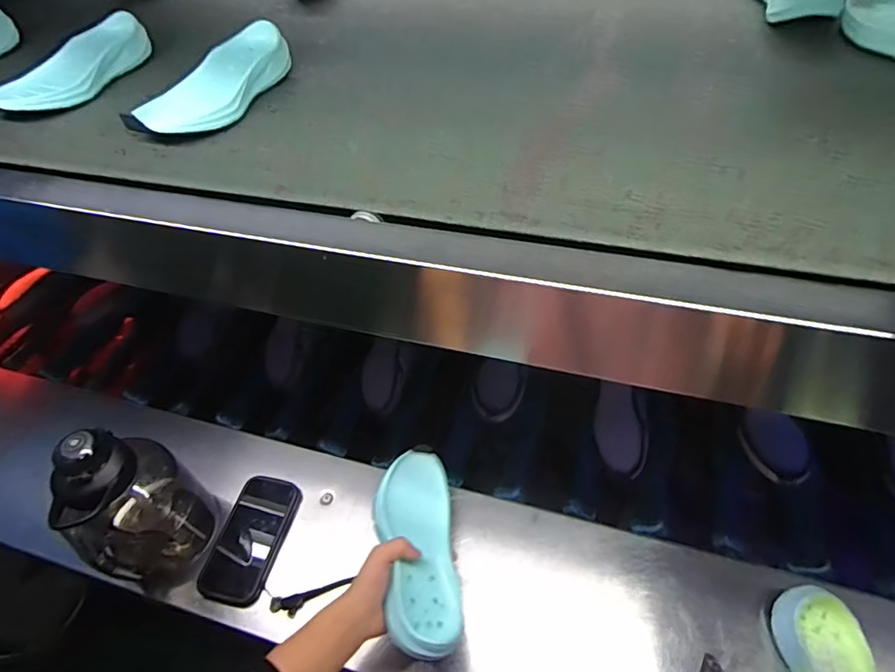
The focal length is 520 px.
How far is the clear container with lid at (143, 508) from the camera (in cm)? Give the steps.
Opposite edges: (48, 513), (217, 513)
True span ≈ 20.0 cm
Apparent span = 217 - 48 = 169 px
Depth = focal length * true span / apparent span = 520 * 20.0 / 169 = 61.5 cm
